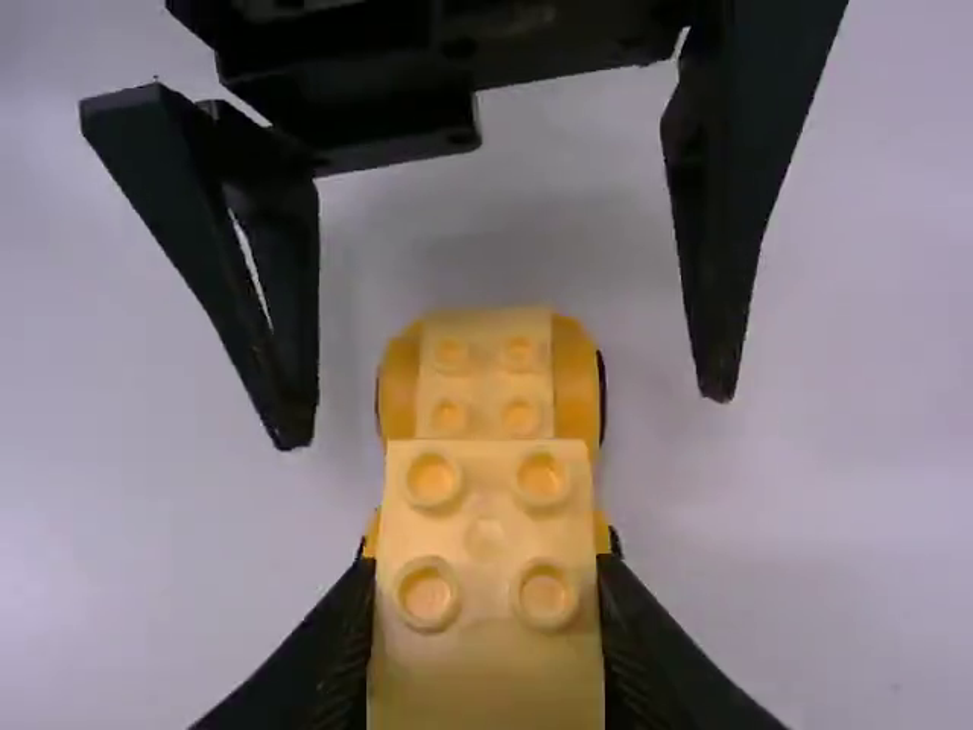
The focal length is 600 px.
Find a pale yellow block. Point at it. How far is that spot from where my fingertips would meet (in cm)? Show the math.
Where the fingertips would meet: at (492, 590), depth ≈ 9.5 cm
Pale yellow block: at (488, 639), depth ≈ 8.0 cm
Ahead = object depth - fingertip depth = 8.0 - 9.5 = -1.5 cm
Right of the fingertips ≈ -0.1 cm
Down from the fingertips ≈ 0.1 cm
Distance = √(ahead² + right² + down²) = √((-1.5)² + (-0.1)² + 0.1²) = 1.5 cm
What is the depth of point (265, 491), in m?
0.175
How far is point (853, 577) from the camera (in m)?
0.152
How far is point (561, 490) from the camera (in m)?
0.088
